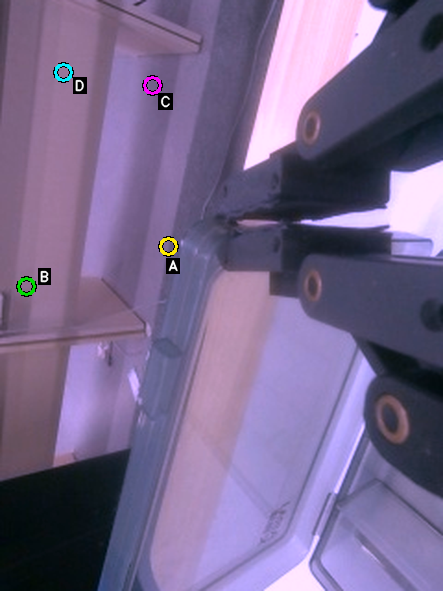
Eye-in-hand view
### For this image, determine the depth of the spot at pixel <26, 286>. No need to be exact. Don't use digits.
One hundred forty-seven centimetres

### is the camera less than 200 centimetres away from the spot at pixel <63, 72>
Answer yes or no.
Yes

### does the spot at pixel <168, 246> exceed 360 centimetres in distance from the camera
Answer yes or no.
No

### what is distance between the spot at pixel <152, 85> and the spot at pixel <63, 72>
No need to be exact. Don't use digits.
Fifty-nine centimetres

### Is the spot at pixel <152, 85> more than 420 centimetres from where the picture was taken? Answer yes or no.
No

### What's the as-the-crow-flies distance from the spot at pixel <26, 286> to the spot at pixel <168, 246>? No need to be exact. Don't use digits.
Fifty-six centimetres

